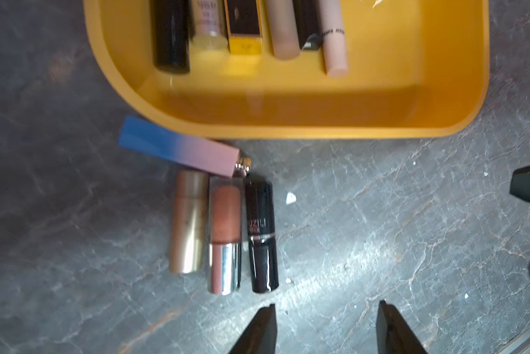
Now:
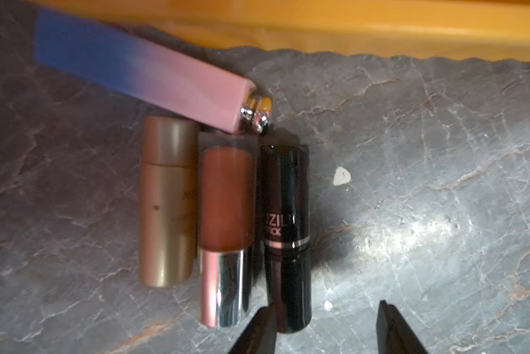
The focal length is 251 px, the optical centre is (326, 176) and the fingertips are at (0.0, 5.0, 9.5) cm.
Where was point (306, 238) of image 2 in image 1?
[273, 233]
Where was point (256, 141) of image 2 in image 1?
[242, 180]
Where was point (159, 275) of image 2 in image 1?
[185, 265]
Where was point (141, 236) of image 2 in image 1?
[172, 241]
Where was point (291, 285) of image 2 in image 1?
[266, 262]
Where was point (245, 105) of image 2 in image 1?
[237, 162]
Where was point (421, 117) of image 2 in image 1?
[331, 162]
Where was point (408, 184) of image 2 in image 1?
[328, 199]
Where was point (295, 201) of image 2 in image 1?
[266, 213]
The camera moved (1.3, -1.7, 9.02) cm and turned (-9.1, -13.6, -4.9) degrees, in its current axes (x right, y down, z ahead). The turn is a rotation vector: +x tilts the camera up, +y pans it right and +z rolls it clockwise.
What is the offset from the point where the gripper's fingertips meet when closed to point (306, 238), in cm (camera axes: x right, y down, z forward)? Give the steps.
Match in image 1: (273, 233)
Lens distortion: small
Corrected for the turn = (273, 233) rotated by (9.1, 13.6, 4.9) degrees = (331, 189)
Parallax in y = 189 - 238 = -49 px
Pixels from centre = 189 - 176 = 13 px
Depth = (focal length * move down - pixels from centre * move ahead) / parallax = (251 * (-1.7) - 13 * 9.02) / (-49) = (-426.7 - 117.26) / (-49) = -543.96 / (-49) = 11.1 cm
Right of the camera = (x - centre x) * depth / focal length = (306 - 326) * 11.1 / 251 = -0.9 cm
Down from the camera = (y - centre y) * depth / focal length = (238 - 176) * 11.1 / 251 = 2.7 cm
From the fingertips = (right, down, depth) - fingertips = (-0.9, 2.7, 11.1) - (0.0, 5.0, 9.5) = (-0.9, -2.3, 1.6) cm
If I closed now, would that point be between the fingertips? no
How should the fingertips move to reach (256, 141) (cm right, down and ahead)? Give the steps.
Match in image 1: (242, 180)
Lens distortion: small
Corrected for the turn = (242, 180) rotated by (9.1, 13.6, 4.9) degrees = (306, 136)
Parallax in x = 306 - 256 = 50 px
Pixels from centre = 306 - 326 = -20 px
Depth = (focal length * move right - pixels from centre * move ahead) / parallax = (251 * 1.3 - (-20) * 9.02) / 50 = (326.3 - (-180.4)) / 50 = 506.7 / 50 = 10.1 cm
Right of the camera = (x - centre x) * depth / focal length = (256 - 326) * 10.1 / 251 = -2.8 cm
Down from the camera = (y - centre y) * depth / focal length = (141 - 176) * 10.1 / 251 = -1.4 cm
From the fingertips = (right, down, depth) - fingertips = (-2.8, -1.4, 10.1) - (0.0, 5.0, 9.5) = (-2.8, -6.4, 0.6) cm
If I closed now, would that point be between the fingertips? no
